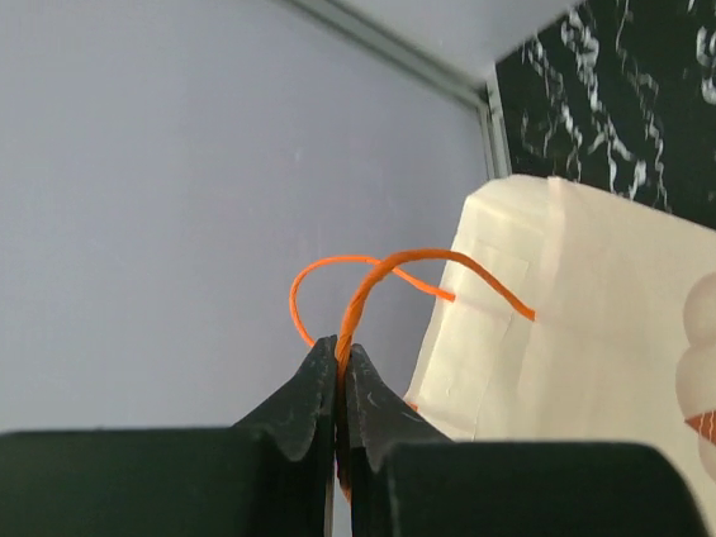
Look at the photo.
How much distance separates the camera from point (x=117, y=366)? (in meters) Its depth is about 0.347 m.
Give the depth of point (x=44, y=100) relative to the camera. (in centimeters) Roughly 36.9 cm from the viewpoint.
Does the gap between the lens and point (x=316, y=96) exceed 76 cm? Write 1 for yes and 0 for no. 0
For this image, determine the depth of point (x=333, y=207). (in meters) Around 0.515 m.
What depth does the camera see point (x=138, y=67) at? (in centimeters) 42.2 cm, roughly.
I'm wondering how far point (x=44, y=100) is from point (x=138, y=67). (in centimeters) Somewhere around 8.5 cm.
